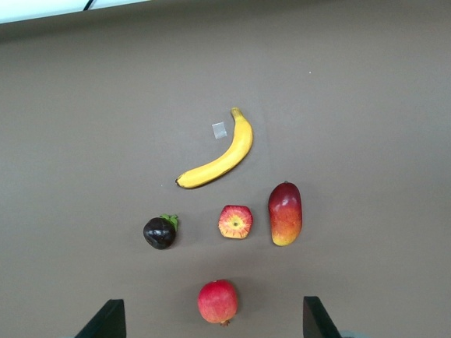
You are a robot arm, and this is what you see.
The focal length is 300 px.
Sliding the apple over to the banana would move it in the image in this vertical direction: up.
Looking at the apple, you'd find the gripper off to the left in this shot.
